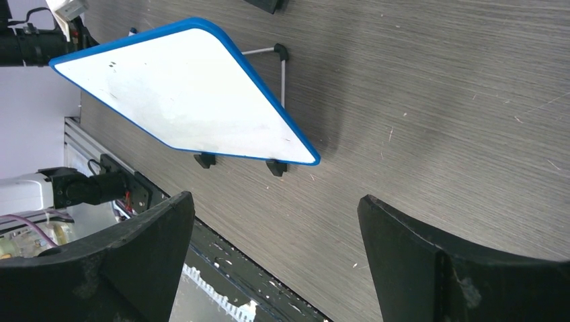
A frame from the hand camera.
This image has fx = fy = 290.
Distance from the claw tips to the whiteboard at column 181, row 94 is estimated at 200 mm.
